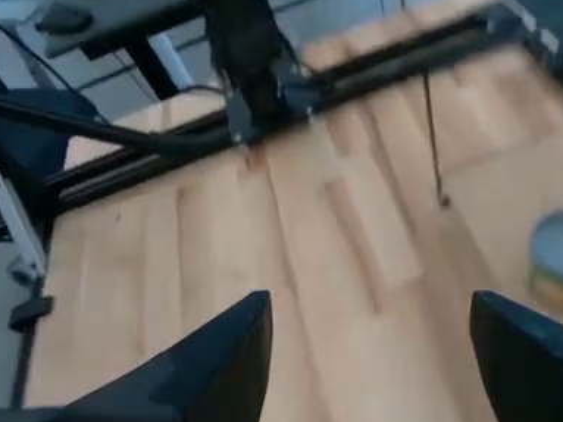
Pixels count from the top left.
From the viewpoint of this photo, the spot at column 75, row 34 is 993 millimeters away.
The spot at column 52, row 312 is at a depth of 638 millimeters.
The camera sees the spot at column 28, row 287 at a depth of 706 millimeters.
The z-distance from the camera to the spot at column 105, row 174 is 762 millimeters.
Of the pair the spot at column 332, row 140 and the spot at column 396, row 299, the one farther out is the spot at column 332, row 140.
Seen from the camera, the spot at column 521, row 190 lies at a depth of 453 millimeters.
